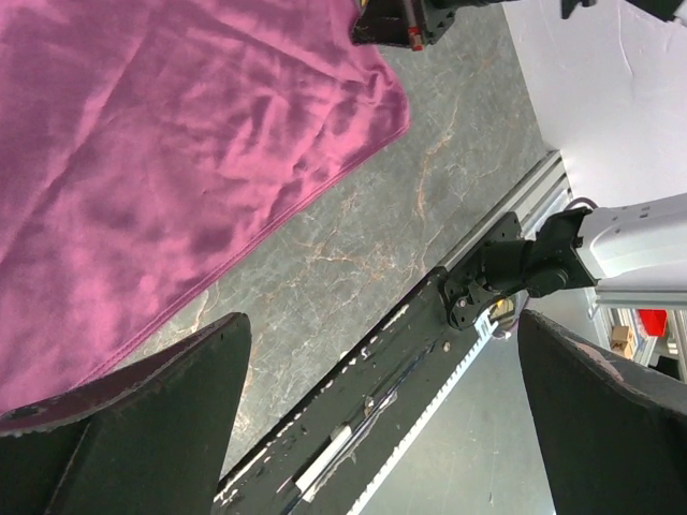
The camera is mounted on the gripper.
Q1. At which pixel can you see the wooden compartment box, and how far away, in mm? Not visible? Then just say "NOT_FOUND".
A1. NOT_FOUND

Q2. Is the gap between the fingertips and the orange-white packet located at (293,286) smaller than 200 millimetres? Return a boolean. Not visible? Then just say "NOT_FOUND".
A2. NOT_FOUND

Q3. Point to the napkin. Not visible? Then just say "NOT_FOUND".
A3. (118,161)

